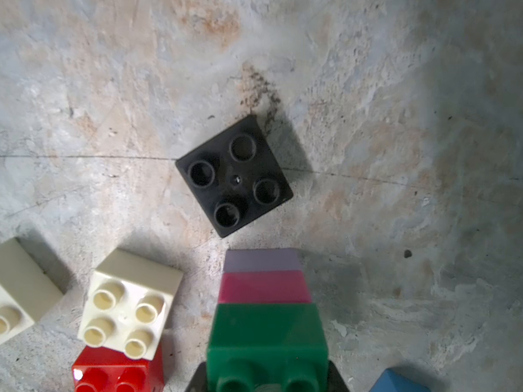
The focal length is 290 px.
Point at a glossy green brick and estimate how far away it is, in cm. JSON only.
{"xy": [266, 336], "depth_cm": 7.8}
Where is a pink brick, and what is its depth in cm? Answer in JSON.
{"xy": [265, 288], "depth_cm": 10.1}
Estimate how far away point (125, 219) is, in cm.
12.3
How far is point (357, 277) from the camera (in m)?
0.139
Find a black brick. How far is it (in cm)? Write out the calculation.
Pixel: (233, 174)
Edges: (213, 136), (260, 217)
Size in pixels = √((260 − 213)² + (217 − 136)²) = 94 px
Real size ≈ 3.1 cm
Depth = focal length × real size ÷ size in pixels = 290 × 3.1 ÷ 94 = 9.6 cm
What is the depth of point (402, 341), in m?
0.151
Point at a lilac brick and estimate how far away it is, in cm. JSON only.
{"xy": [263, 260], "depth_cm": 12.0}
